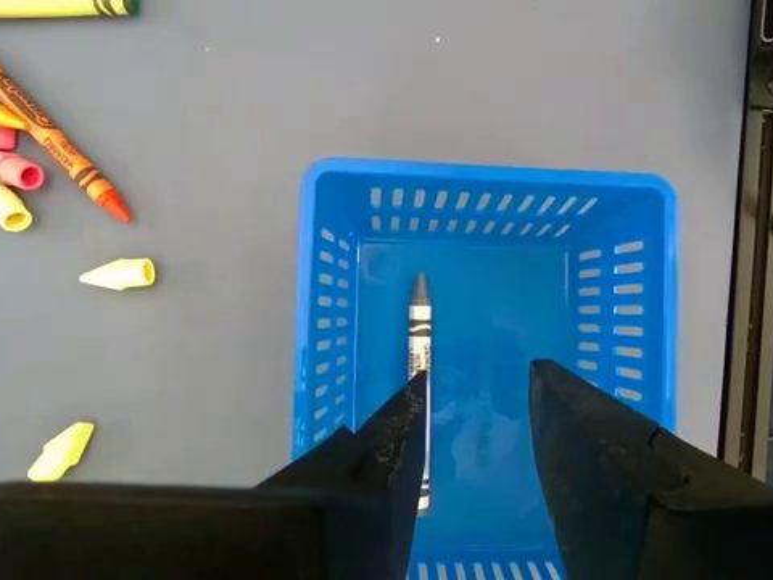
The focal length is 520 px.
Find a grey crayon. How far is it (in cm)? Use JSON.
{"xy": [417, 337], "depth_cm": 20.1}
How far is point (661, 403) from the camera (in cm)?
15.8
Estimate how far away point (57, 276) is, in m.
0.198
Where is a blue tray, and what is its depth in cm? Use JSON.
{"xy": [641, 323], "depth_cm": 16.8}
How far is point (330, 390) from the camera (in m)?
0.172
